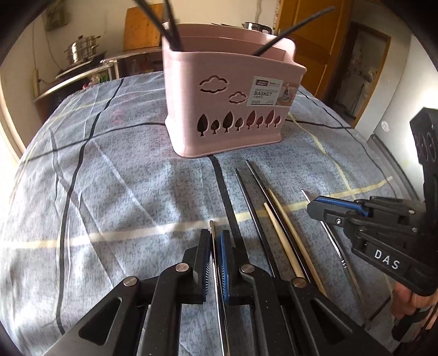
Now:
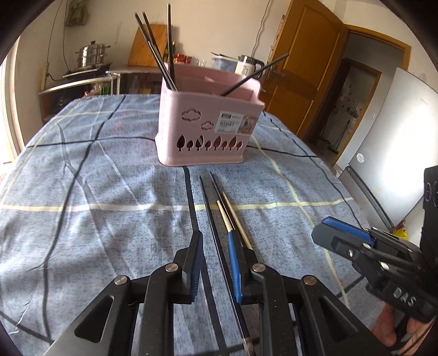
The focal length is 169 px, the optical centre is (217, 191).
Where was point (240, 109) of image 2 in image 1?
[278, 74]
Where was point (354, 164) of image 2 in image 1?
[379, 133]
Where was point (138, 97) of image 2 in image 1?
[138, 77]
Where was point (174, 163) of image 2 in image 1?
[196, 153]
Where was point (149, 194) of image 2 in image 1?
[168, 208]
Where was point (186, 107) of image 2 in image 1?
[205, 74]
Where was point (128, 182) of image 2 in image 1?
[136, 192]
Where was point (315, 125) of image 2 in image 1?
[329, 89]
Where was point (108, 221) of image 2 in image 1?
[119, 257]
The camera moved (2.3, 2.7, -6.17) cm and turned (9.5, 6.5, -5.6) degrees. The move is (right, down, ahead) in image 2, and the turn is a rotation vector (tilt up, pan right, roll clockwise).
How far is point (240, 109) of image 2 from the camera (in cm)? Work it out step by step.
Match in image 1: (278, 74)
Lens distortion: too large to triangulate
Estimated depth ≈ 21.5 cm
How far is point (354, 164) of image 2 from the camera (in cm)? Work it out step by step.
Match in image 1: (379, 133)
Lens distortion: too large to triangulate
Estimated depth ≈ 73.7 cm
